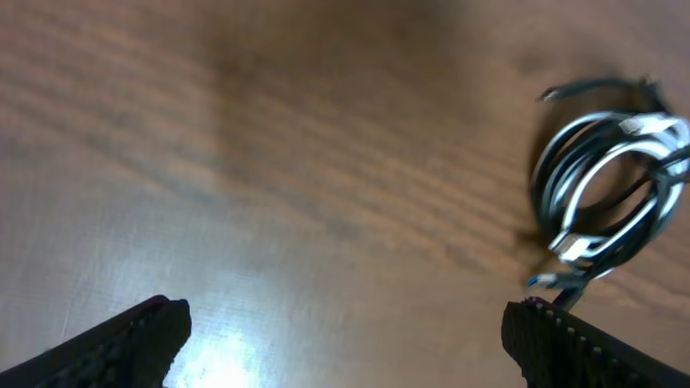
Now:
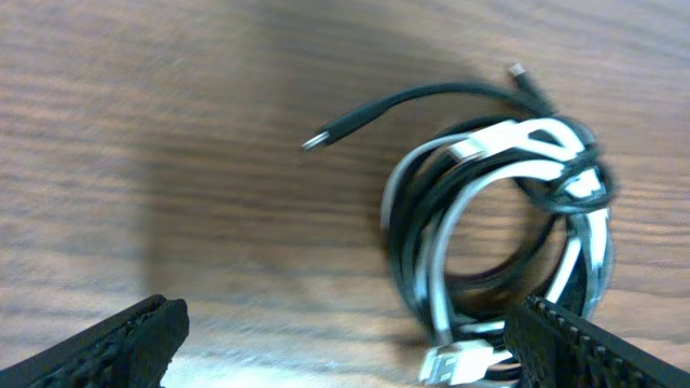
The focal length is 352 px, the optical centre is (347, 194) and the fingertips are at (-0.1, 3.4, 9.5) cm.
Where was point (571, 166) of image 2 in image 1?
[677, 154]
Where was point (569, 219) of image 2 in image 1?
[656, 185]
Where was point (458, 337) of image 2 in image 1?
[573, 233]
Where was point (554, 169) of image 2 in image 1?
[664, 153]
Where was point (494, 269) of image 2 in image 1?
[591, 203]
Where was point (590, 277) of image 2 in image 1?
[653, 225]
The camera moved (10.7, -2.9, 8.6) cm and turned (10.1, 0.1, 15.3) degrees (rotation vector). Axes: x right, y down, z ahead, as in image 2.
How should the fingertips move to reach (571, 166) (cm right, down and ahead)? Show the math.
Same point in image 1: (677, 154)
Lens distortion: small
Without the rotation = (677, 154) rotated by (-10.1, -0.1, -15.3) degrees = (654, 132)
Shift in x = 654 - 571 = 83 px
Pixels from centre = 654 - 347 = 307 px
Depth = (focal length * move right - pixels from centre * move ahead) / shift = (352 * 10.7 - 307 * 8.6) / 83 = (3766.4 - 2640.2) / 83 = 1126.2 / 83 = 13.6 cm
Right of the camera = (x - centre x) * depth / focal length = (571 - 347) * 13.6 / 352 = 8.7 cm
Down from the camera = (y - centre y) * depth / focal length = (166 - 194) * 13.6 / 352 = -1.1 cm
From the fingertips = (right, down, depth) - fingertips = (8.7, -1.1, 13.6) - (-0.1, 3.4, 9.5) = (8.8, -4.5, 4.1) cm
Between the fingers? no
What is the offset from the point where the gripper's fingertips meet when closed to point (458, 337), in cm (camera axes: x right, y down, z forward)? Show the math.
Same point in image 1: (573, 233)
Lens distortion: small
Without the rotation = (573, 233) rotated by (-10.1, -0.1, -15.3) degrees = (587, 234)
Shift in x = 587 - 458 = 129 px
Pixels from centre = 587 - 347 = 240 px
Depth = (focal length * move right - pixels from centre * move ahead) / shift = (352 * 10.7 - 240 * 8.6) / 129 = (3766.4 - 2064) / 129 = 1702.4 / 129 = 13.2 cm
Right of the camera = (x - centre x) * depth / focal length = (458 - 347) * 13.2 / 352 = 4.2 cm
Down from the camera = (y - centre y) * depth / focal length = (337 - 194) * 13.2 / 352 = 5.4 cm
From the fingertips = (right, down, depth) - fingertips = (4.2, 5.4, 13.2) - (-0.1, 3.4, 9.5) = (4.3, 2.0, 3.7) cm
Between the fingers? no
